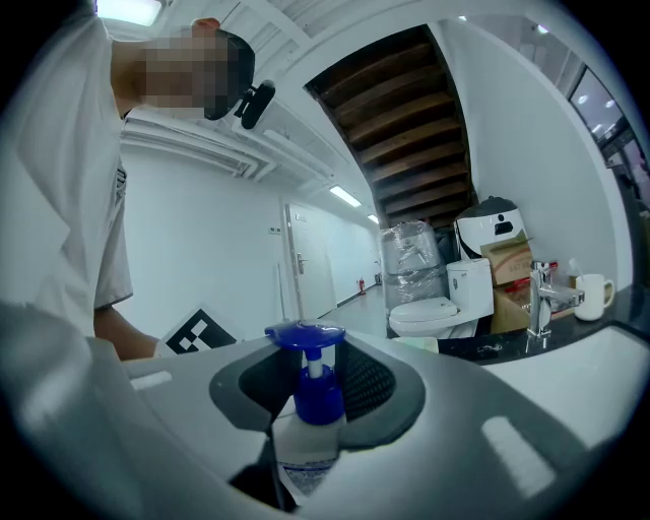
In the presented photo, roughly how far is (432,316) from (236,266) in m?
1.870

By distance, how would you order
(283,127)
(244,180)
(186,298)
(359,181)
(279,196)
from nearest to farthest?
(186,298), (283,127), (244,180), (279,196), (359,181)

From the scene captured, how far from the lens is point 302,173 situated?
2.292m

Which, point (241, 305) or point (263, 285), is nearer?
point (241, 305)

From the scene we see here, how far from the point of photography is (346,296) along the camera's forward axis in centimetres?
320.7

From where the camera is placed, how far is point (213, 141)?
122.8cm

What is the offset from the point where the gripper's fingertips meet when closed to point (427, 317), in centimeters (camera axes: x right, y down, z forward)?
(60.2, 29.3, 65.6)

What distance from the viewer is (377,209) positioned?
2038 mm

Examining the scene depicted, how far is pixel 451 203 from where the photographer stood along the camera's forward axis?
5.527ft

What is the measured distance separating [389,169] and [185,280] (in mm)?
2472

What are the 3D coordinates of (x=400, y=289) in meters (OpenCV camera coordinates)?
(0.645, 0.273, 1.212)

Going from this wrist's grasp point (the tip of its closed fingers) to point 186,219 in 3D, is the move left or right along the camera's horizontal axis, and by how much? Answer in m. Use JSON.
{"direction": "left", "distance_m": 1.429}

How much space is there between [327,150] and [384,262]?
181.1cm

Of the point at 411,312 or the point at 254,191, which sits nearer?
the point at 411,312

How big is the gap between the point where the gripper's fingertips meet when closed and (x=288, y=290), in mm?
2117

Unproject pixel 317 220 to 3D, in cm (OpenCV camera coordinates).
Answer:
(-13.9, -71.1, 290.0)

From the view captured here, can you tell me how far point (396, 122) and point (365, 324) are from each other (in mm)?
2308

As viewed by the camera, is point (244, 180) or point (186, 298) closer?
point (186, 298)

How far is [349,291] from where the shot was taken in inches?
131.28

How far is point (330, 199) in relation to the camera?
346.5 cm

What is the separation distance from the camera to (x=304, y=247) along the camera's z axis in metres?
2.494

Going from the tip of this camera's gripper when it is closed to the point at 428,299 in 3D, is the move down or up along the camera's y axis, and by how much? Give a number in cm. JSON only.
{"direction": "down", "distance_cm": 26.2}

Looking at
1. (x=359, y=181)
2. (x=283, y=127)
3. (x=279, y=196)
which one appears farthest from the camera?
(x=359, y=181)

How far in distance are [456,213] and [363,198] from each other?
7.341 ft

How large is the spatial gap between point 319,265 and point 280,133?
81.85 inches

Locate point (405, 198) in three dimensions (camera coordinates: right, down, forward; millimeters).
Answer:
(1096, -802, 1861)

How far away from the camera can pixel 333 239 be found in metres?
3.241
